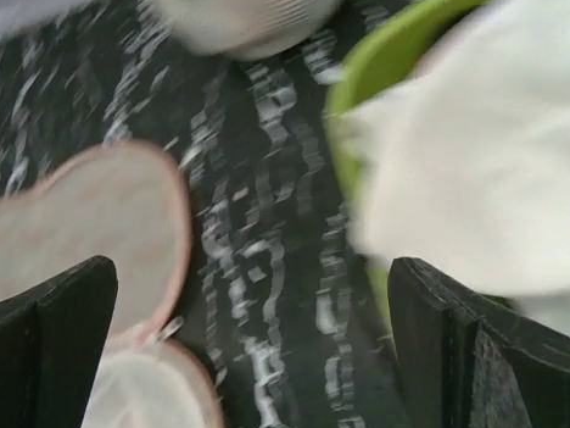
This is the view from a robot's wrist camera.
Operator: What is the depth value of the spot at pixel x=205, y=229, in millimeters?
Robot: 432 mm from the camera.
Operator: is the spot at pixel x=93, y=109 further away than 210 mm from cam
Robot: Yes.
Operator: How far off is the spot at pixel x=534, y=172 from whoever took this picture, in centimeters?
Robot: Estimated at 23.4 cm.
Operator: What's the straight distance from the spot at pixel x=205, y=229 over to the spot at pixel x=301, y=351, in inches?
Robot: 5.0 in or so.
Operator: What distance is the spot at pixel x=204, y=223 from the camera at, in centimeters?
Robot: It's 43.4 cm away.
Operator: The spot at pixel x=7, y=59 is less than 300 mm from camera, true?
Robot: No.
